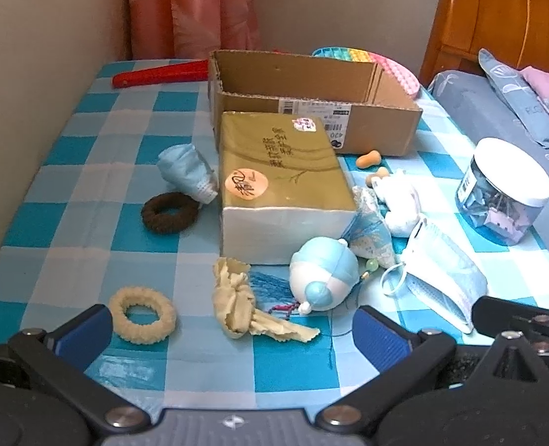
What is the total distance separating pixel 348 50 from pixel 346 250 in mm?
543

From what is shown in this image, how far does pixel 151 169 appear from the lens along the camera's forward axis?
35.1 cm

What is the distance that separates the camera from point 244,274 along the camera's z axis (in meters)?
0.25

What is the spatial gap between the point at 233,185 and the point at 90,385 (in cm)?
19.9

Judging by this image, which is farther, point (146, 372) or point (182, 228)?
point (182, 228)

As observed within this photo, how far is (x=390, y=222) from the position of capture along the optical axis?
1.021ft

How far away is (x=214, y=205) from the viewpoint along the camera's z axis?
32.6cm

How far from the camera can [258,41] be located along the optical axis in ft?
3.67

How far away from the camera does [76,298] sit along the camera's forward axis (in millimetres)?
239

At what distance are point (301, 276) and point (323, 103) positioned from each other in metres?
0.19

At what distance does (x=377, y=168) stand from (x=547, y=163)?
694 mm

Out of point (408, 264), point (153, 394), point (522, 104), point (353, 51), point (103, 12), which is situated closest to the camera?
point (153, 394)

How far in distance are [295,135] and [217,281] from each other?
0.476 feet

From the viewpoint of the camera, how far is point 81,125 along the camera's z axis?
396 mm

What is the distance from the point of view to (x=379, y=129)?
0.38 m

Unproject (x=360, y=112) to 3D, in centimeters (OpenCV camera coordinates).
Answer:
(9.0, -11.3, 36.3)

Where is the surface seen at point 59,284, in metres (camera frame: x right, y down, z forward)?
(-0.163, 0.048, 0.244)

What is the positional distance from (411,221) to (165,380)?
0.749ft

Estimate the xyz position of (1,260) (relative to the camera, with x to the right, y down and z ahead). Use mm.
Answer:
(-229, 32, 248)

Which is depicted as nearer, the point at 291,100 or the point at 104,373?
the point at 104,373

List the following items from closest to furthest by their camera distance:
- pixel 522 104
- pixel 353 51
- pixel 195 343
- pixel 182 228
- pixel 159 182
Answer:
1. pixel 195 343
2. pixel 182 228
3. pixel 159 182
4. pixel 353 51
5. pixel 522 104

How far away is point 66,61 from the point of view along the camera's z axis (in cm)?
37.8

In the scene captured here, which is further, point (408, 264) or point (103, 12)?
point (103, 12)
